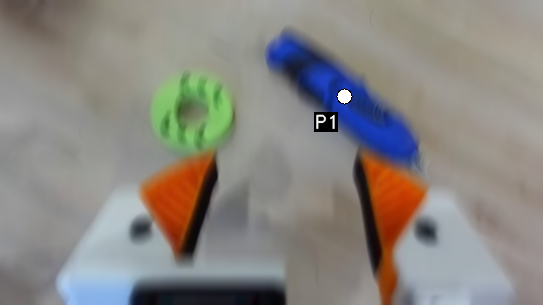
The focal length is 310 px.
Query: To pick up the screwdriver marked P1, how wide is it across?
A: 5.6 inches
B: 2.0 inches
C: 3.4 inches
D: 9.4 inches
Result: B
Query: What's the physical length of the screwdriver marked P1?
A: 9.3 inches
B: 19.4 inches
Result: A
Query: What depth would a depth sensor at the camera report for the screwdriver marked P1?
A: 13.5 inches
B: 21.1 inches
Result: A
